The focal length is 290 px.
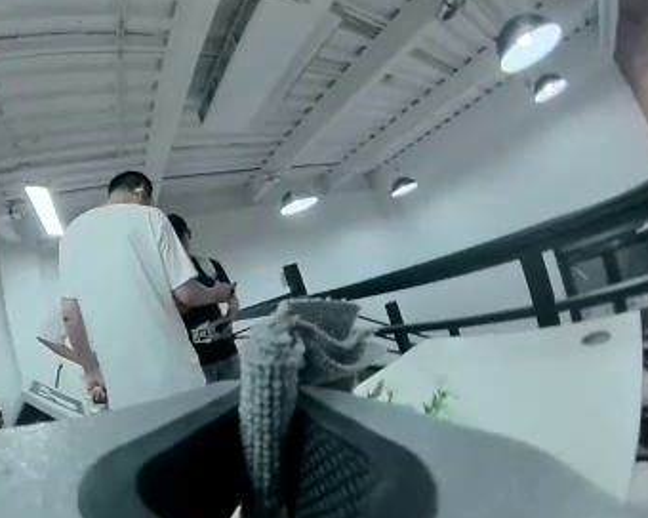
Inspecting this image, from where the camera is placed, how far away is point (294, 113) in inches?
129.46

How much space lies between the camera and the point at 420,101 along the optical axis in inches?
165.84

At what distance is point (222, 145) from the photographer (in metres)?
3.32

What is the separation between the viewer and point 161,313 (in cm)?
88.3

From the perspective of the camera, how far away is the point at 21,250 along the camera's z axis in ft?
7.95

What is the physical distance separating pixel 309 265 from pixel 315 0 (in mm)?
4307

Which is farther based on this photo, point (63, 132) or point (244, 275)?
point (244, 275)

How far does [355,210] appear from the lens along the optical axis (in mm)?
6394

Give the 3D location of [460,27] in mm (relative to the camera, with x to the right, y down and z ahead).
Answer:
(1688, -2585, 2669)

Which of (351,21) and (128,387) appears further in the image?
(351,21)

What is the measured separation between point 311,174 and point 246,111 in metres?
3.33

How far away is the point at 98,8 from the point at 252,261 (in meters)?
3.97

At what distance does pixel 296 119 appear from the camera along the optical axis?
343.4 cm

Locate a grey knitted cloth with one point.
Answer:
(294, 343)

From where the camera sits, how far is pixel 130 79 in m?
1.70

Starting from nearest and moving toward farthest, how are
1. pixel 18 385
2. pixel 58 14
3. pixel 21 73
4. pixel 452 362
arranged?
pixel 452 362 < pixel 58 14 < pixel 21 73 < pixel 18 385

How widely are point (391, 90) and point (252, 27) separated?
2.69 metres

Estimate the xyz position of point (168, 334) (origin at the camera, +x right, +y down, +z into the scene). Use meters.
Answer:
(-0.530, 0.273, 0.893)
